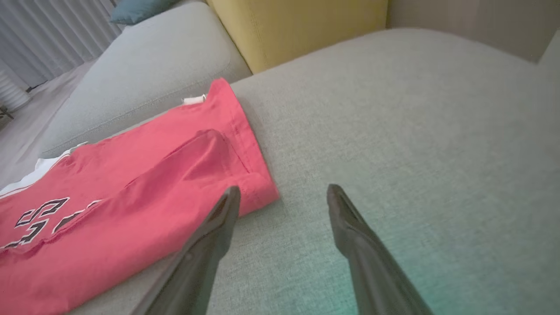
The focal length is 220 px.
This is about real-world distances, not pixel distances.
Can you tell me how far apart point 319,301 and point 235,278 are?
53 mm

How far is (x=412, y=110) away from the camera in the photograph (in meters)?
0.193

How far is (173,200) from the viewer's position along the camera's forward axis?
15.9 cm

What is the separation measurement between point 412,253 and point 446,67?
0.721 ft

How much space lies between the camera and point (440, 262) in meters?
0.119

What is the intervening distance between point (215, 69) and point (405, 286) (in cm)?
54.4

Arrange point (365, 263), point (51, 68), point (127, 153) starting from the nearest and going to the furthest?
point (365, 263)
point (127, 153)
point (51, 68)

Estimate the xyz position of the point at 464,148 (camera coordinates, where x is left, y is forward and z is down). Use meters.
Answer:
(-0.138, 0.158, -0.020)

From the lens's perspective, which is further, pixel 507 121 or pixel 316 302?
pixel 507 121

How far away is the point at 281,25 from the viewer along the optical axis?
1.293 ft

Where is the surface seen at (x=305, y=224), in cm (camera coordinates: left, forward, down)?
(-1.7, 14.8, 3.4)

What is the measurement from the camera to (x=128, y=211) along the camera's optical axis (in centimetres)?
17.6

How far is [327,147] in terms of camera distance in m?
0.186

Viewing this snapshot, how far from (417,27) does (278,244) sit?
50.5 cm

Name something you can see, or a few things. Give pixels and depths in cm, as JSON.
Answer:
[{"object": "garment", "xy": [131, 196], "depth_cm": 17.6}]

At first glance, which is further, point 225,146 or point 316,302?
point 225,146

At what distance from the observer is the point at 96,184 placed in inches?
8.81

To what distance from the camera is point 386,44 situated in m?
0.298
